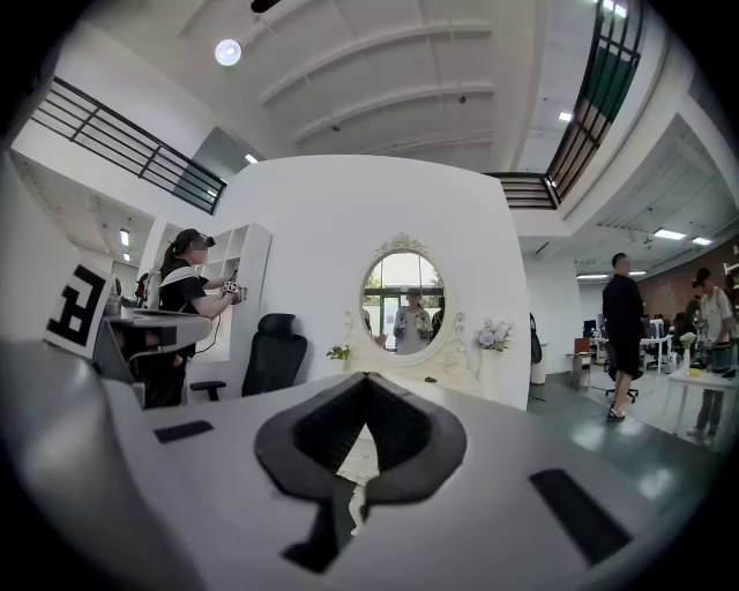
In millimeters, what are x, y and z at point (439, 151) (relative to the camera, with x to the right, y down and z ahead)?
(1779, -3511, 3585)

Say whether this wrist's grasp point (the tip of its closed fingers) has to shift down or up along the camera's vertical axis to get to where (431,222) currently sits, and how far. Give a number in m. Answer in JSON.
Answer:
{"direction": "up", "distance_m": 0.456}

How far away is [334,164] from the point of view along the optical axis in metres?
1.45

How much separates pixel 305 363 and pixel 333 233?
3.094 feet

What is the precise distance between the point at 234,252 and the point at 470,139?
17.475 ft

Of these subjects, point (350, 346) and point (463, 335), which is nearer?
point (463, 335)

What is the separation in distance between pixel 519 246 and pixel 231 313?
197.2cm

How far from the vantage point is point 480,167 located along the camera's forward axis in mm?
3544

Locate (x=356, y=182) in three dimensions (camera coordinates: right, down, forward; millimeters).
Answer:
(-107, -861, 1279)

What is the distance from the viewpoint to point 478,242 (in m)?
0.85

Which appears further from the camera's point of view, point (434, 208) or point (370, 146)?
point (370, 146)

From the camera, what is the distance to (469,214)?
0.90m

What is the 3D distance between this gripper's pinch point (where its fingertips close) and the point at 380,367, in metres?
0.83

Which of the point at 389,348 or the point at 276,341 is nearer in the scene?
the point at 389,348

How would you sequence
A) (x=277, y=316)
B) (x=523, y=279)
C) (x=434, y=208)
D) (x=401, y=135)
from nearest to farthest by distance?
(x=523, y=279)
(x=434, y=208)
(x=277, y=316)
(x=401, y=135)

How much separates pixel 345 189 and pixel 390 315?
1.07m

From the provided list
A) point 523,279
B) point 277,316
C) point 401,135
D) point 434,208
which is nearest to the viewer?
point 523,279

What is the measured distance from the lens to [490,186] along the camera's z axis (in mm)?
893

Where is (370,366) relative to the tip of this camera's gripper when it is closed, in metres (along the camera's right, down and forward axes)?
(0.010, 0.356, 0.771)

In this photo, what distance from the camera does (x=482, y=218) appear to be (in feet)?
2.86

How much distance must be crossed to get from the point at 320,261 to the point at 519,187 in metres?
3.28

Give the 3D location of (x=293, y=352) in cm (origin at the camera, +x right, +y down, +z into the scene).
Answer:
(-48.7, 40.8, 103.5)

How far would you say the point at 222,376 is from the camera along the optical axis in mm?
963

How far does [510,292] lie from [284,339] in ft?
4.56

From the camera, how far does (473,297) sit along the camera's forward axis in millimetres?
803

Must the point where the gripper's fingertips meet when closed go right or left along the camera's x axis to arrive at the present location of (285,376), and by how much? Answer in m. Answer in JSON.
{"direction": "left", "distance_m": 0.514}

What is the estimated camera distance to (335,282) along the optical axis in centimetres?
113.8
